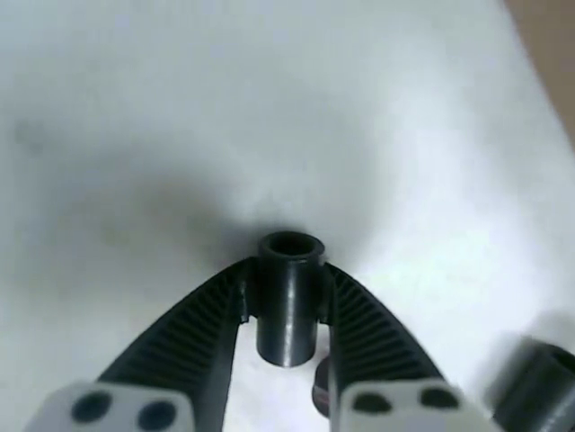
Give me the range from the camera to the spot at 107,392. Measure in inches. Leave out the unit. 3.0
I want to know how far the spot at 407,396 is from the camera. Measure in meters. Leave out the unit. 0.077
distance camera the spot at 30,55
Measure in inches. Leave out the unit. 4.4
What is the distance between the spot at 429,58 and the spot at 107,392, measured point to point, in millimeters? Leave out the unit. 115
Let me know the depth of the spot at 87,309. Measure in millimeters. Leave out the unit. 141
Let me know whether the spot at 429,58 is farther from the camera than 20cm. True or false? false
